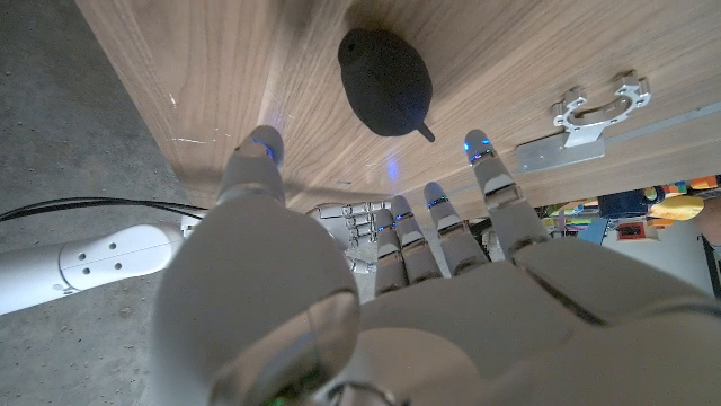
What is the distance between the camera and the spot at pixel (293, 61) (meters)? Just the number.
0.183

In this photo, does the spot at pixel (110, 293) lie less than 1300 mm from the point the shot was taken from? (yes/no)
Yes

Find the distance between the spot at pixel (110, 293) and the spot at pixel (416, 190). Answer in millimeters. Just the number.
810

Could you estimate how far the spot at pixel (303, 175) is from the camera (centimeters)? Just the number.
41.7

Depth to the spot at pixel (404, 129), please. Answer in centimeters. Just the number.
17.1

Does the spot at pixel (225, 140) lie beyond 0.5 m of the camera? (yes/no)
No

